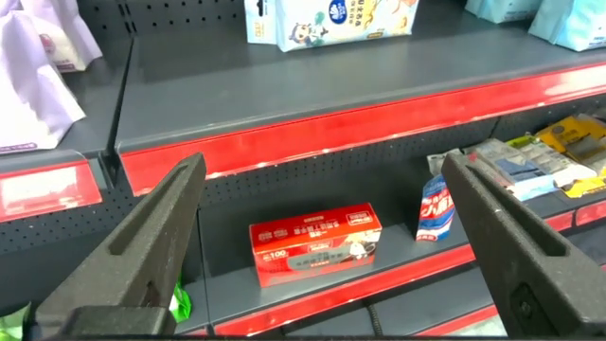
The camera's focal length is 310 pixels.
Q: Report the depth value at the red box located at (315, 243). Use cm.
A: 55.8 cm
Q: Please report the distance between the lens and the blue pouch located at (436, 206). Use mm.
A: 627 mm
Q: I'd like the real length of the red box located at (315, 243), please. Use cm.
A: 23.9 cm
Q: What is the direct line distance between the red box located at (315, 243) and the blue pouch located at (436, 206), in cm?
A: 26.6 cm
